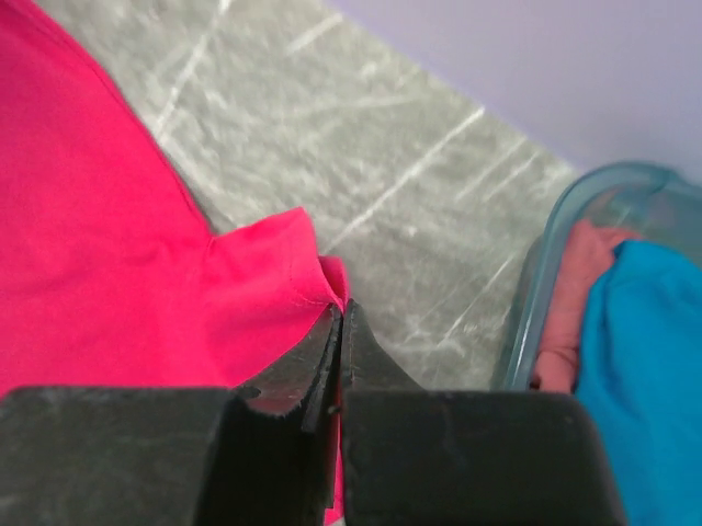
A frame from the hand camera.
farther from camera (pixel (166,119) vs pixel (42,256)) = pixel (166,119)
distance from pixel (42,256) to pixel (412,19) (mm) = 330
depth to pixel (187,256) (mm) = 310
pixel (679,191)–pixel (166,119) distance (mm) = 390
